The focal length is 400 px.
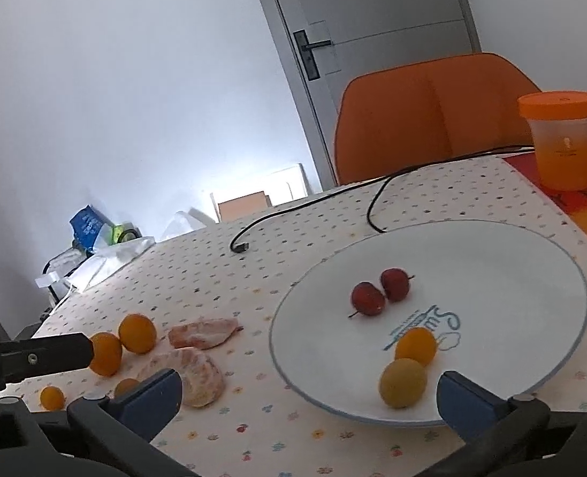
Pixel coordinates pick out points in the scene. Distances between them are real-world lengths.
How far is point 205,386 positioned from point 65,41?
210.3cm

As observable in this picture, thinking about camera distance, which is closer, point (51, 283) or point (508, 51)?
point (508, 51)

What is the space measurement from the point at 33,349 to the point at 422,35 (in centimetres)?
181.6

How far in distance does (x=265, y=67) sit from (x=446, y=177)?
138.0cm

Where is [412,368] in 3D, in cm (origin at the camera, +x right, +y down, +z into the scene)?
(6.4, 6.9, 20.0)

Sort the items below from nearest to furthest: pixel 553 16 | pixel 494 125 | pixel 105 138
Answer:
pixel 494 125, pixel 553 16, pixel 105 138

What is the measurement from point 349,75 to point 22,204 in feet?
6.47

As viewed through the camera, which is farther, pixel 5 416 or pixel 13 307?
pixel 13 307

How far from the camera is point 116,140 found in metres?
1.85

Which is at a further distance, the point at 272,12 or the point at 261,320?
the point at 272,12

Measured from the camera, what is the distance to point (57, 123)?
5.956ft

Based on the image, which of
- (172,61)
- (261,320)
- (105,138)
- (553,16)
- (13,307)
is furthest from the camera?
(13,307)

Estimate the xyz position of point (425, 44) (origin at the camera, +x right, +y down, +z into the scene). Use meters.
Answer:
(0.569, -0.875, 1.556)

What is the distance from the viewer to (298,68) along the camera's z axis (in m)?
1.66

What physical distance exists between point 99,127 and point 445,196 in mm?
1873

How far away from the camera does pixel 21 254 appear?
2157 mm

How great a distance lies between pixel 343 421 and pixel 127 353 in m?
0.25

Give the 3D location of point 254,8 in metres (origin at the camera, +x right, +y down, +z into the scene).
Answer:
(-0.179, -1.026, 1.564)

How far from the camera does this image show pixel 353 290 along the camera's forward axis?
0.29 m

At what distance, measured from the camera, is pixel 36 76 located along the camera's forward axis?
1.71 meters

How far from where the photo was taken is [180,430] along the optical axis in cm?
24.8

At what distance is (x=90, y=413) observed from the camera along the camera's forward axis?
0.245 ft

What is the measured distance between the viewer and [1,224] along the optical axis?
6.799ft
